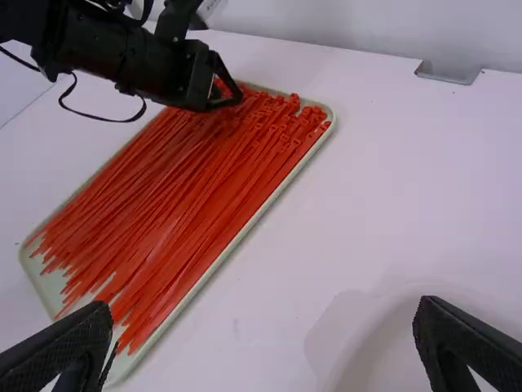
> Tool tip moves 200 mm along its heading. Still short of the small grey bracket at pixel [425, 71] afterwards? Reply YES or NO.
YES.
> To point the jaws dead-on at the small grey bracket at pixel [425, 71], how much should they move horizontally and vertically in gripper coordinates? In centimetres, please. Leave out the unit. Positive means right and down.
[19.5, -4.5]
